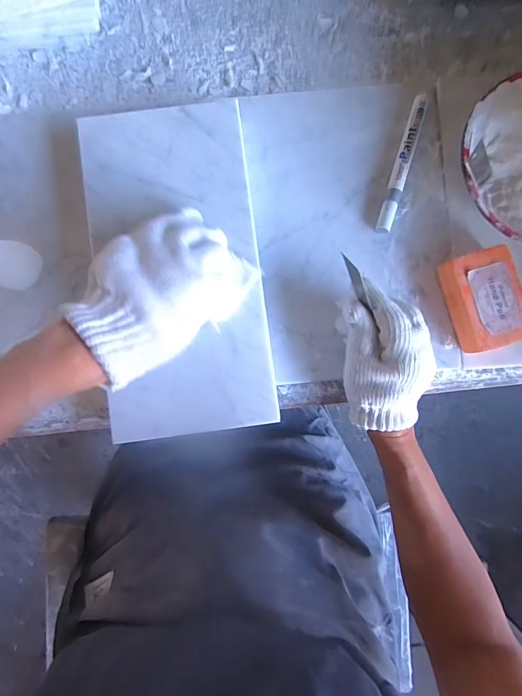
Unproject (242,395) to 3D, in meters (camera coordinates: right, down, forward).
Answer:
(-0.017, 0.043, 0.335)

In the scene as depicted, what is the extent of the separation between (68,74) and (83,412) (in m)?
0.37

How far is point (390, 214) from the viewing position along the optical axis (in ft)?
1.22

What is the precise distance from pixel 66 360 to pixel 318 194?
0.29 m

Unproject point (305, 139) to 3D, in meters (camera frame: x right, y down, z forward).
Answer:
(0.046, -0.218, 0.384)

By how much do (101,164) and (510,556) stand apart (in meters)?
1.41

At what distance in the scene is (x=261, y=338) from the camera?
13.22 inches

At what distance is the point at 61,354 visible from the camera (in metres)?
0.23

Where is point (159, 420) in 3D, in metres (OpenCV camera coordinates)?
(-0.091, 0.065, 0.330)

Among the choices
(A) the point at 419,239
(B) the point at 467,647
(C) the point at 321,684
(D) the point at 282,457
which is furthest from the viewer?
(D) the point at 282,457

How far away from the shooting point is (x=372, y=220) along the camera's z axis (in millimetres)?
381

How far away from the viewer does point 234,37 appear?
0.40 m

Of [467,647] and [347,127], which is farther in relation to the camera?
[347,127]

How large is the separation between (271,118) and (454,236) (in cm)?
22.6

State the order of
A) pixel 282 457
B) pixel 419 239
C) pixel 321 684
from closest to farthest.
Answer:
pixel 321 684 < pixel 419 239 < pixel 282 457

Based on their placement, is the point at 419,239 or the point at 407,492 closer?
the point at 407,492

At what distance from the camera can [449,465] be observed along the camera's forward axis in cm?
117.6

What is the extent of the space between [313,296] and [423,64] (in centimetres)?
28.5

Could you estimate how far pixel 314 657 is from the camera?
208mm

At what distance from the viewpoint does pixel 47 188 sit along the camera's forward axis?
1.265ft

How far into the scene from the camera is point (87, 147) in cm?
33.8

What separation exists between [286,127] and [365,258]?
0.524 feet

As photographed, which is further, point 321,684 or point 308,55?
point 308,55
